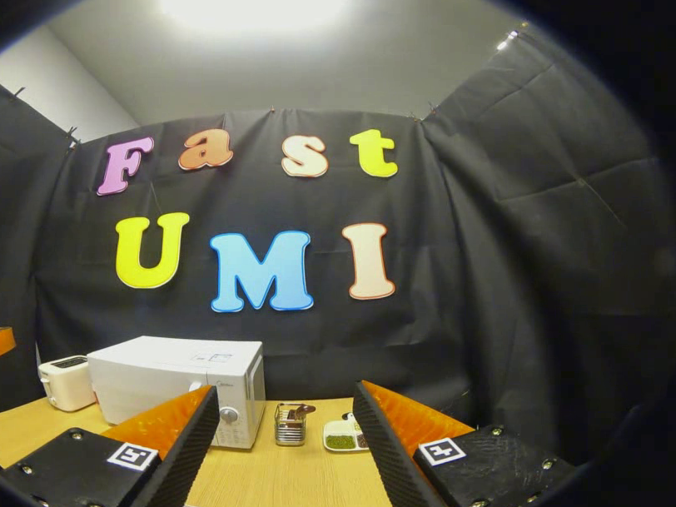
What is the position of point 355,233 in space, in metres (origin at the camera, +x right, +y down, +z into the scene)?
(0.068, -0.084, 0.983)

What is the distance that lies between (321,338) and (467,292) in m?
0.556

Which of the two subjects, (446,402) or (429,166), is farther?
(429,166)

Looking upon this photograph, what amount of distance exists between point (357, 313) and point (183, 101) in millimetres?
2651

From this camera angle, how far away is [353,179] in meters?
1.048

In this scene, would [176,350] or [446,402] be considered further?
[446,402]

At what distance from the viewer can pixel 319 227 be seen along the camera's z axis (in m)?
0.965

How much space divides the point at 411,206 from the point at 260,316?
0.751m

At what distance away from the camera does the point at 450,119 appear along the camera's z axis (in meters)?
0.970

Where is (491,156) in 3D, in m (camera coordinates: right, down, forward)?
(0.564, -0.393, 0.782)

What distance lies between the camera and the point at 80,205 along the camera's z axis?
751 millimetres

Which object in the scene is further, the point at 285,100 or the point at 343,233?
the point at 285,100

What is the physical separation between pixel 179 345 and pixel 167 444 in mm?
678

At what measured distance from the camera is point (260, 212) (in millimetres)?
938

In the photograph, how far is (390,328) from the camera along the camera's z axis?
0.902 m

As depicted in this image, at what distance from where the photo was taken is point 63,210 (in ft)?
2.346

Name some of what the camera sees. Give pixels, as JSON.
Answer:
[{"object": "pale wooden worktop", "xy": [281, 496]}, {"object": "wire cutlery holder", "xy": [290, 424]}]

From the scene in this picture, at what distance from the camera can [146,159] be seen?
892 millimetres
